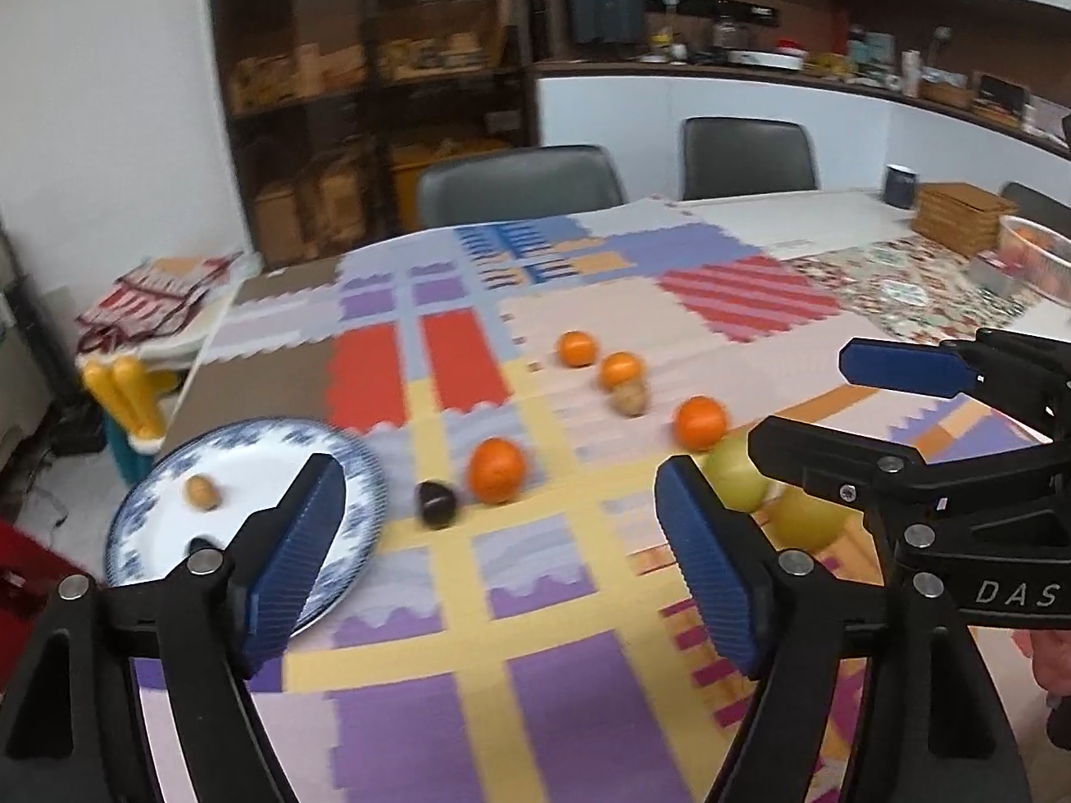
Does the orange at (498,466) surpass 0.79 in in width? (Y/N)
Y
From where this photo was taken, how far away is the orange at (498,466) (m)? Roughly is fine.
I'd say 0.30 m.
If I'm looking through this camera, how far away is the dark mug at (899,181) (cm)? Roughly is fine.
81 cm.
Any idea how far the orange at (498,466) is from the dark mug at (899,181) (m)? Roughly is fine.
roughly 1.08 m
